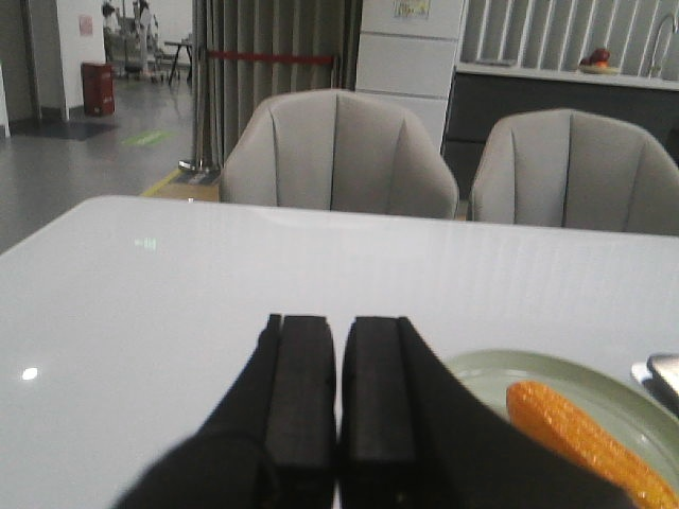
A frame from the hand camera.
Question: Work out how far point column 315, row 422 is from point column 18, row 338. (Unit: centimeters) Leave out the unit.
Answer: 48.5

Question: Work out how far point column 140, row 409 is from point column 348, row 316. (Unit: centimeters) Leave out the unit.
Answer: 22.9

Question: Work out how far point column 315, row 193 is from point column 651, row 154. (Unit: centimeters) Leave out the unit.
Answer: 72.6

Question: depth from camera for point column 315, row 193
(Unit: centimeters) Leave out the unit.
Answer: 115.0

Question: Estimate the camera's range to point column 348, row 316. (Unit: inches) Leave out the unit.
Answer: 21.8

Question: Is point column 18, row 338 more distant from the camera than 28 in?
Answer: no

